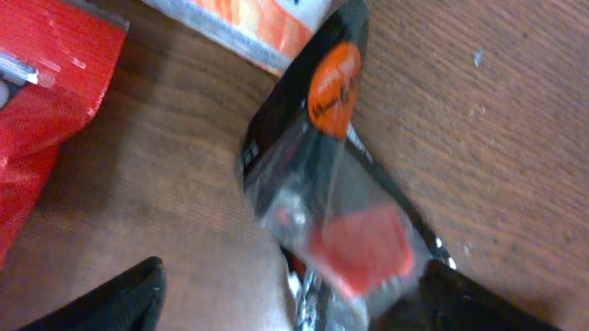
Operator: How do I get my jaws over to the red bag seen at (60, 44)? Need all three directions.
Options: 2.5 inches to the right, 2.7 inches down and 0.6 inches forward | 2.5 inches to the right, 2.7 inches up and 0.6 inches forward | 2.5 inches to the left, 2.7 inches up and 0.6 inches forward | 2.5 inches to the left, 2.7 inches down and 0.6 inches forward
Robot: 2.5 inches to the left, 2.7 inches up and 0.6 inches forward
